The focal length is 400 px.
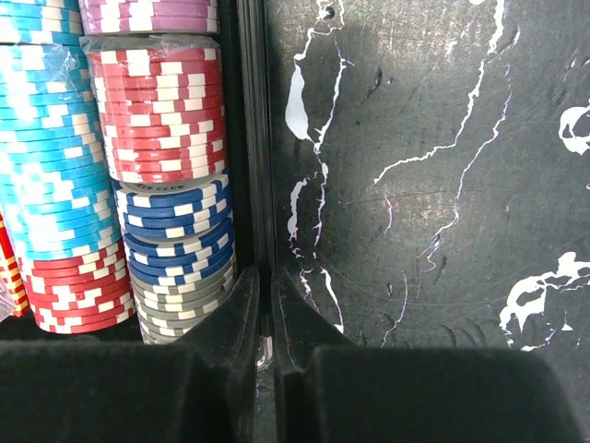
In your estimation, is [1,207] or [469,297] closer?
[1,207]

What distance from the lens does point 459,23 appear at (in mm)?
138

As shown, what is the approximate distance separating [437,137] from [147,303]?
4.79 inches

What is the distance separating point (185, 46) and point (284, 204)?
0.251 feet

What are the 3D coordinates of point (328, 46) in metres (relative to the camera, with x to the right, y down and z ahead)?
(0.012, -0.062, 0.144)

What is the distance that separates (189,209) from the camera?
0.401 ft

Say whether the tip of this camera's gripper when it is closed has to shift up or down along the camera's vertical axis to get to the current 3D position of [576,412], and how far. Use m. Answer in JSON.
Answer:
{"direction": "down", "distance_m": 0.070}

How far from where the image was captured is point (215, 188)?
12.7cm

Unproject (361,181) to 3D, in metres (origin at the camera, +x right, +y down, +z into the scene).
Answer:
(0.026, -0.016, 0.161)

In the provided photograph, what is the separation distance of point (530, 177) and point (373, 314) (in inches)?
3.29

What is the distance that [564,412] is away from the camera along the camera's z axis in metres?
0.032

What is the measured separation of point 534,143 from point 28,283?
0.625 feet

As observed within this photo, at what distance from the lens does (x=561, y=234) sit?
16.2 centimetres

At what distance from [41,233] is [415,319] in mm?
154

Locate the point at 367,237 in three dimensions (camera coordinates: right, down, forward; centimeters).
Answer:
(3.0, 0.7, 17.0)

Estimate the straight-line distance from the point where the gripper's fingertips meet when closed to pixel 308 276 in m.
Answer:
0.038

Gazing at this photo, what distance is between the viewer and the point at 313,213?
16.7cm

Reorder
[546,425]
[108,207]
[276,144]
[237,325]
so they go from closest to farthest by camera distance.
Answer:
[546,425] → [237,325] → [108,207] → [276,144]

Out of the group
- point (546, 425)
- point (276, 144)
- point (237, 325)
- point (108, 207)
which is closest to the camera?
point (546, 425)

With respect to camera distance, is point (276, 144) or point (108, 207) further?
point (276, 144)

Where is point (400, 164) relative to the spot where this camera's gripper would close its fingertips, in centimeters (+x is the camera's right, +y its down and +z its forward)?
(5.7, -4.1, 0.9)

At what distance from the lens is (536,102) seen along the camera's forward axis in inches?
5.73

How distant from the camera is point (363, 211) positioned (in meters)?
0.166

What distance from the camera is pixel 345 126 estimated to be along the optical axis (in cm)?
15.4

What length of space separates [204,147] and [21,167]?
0.190 ft

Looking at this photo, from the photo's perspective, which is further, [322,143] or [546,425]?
[322,143]

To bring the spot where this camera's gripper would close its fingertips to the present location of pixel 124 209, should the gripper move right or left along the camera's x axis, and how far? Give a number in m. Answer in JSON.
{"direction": "left", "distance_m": 0.038}
